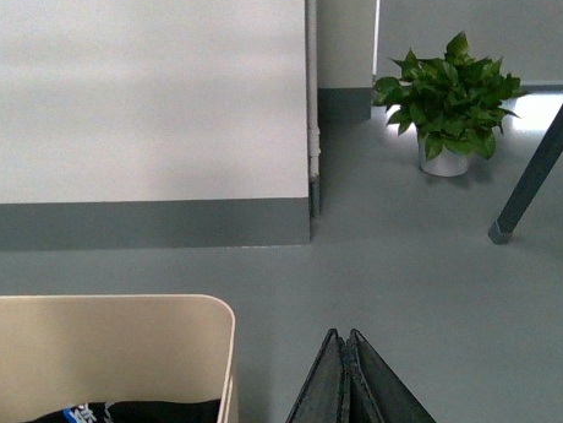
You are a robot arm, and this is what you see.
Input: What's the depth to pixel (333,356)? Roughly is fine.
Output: 86 mm
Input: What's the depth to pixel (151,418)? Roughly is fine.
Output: 580 mm
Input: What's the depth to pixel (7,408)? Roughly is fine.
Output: 618 mm
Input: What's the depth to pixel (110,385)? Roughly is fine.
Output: 622 mm
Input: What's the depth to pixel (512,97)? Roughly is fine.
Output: 1273 mm
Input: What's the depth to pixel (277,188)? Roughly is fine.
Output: 1012 mm
